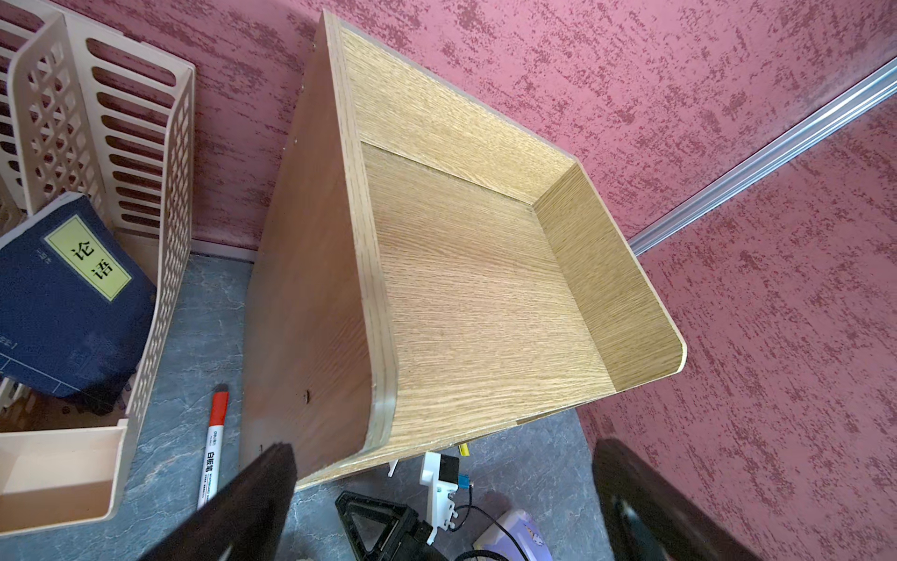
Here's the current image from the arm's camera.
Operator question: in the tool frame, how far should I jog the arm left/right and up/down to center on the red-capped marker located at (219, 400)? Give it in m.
Left by 0.281 m; down by 0.217 m.
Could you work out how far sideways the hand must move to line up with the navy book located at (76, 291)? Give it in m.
Left by 0.347 m.
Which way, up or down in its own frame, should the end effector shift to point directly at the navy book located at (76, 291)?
Down.
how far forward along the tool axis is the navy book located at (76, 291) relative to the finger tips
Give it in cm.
19.6 cm.
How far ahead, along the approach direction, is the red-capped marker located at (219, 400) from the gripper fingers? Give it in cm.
22.4 cm.
